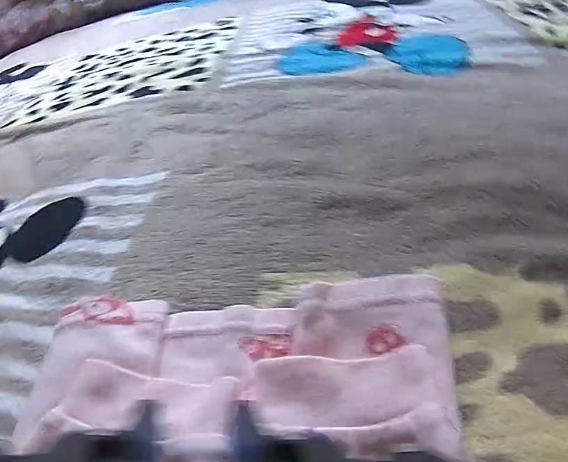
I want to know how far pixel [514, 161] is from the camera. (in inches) 10.8
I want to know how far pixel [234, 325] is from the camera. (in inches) 8.2
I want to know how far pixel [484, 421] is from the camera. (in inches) 6.2
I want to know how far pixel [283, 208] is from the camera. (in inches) 10.7
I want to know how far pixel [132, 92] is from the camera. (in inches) 20.0
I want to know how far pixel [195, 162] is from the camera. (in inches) 13.1
